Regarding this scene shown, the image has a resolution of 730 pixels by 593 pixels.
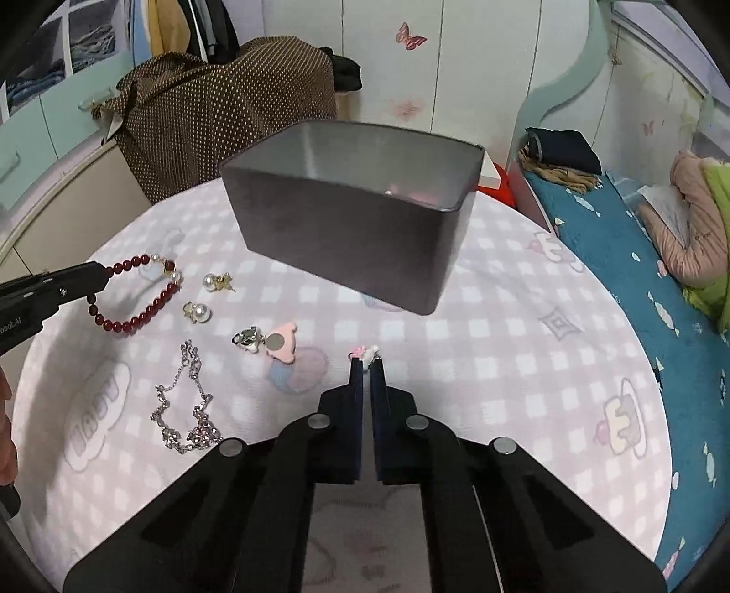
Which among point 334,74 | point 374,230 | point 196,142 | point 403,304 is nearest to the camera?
point 374,230

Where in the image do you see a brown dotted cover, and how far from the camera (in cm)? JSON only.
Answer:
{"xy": [227, 115], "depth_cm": 43.5}

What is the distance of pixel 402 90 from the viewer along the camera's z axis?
0.945m

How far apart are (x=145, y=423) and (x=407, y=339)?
0.512 feet

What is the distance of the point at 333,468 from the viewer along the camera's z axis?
0.063m

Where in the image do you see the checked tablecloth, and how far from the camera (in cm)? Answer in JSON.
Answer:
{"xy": [524, 365], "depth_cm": 13.0}

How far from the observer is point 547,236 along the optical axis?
0.197 meters

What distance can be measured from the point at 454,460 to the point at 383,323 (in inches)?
3.75

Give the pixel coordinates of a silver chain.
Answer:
(187, 410)

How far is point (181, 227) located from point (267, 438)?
21.2cm

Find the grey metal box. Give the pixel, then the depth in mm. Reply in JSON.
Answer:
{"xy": [346, 237], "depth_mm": 136}

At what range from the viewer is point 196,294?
16.7 cm

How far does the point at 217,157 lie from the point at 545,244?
0.616 metres

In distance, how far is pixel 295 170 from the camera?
208 millimetres

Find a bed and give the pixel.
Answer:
(639, 255)

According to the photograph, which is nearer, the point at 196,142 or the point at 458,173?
the point at 458,173

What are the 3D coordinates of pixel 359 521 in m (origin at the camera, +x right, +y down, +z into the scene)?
(-0.002, 0.092, 0.088)

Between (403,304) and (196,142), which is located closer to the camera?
(403,304)

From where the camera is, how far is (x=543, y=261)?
0.588 ft

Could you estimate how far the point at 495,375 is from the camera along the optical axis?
0.420 ft

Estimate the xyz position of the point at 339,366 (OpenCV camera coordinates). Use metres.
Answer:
(-0.012, 0.034, 0.135)

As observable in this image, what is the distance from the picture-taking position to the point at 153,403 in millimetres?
118
